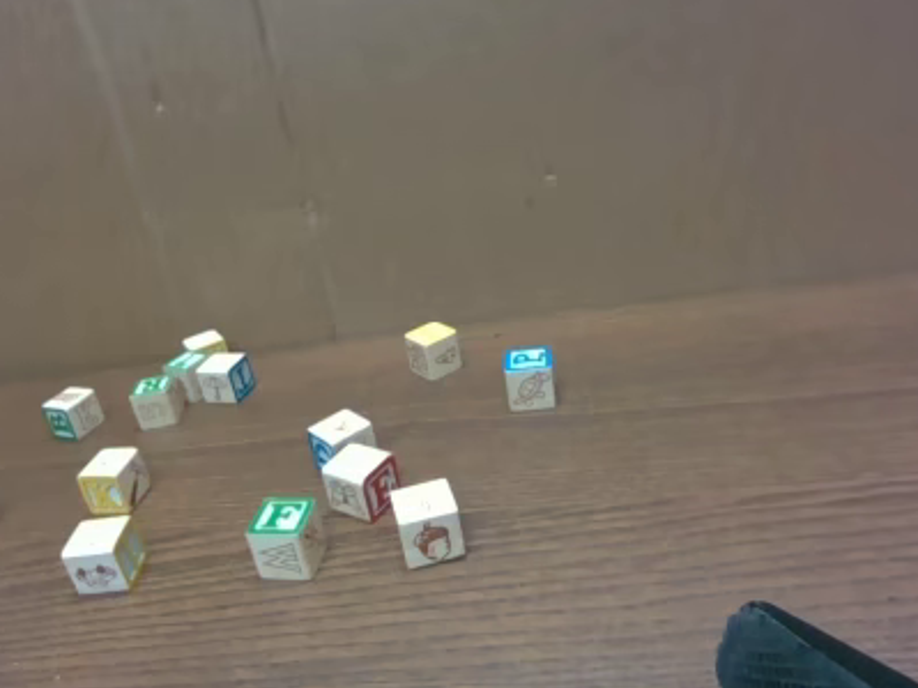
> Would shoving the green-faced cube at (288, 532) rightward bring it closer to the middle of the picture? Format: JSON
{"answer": "yes"}
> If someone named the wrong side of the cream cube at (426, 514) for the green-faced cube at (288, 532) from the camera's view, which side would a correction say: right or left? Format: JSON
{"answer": "left"}
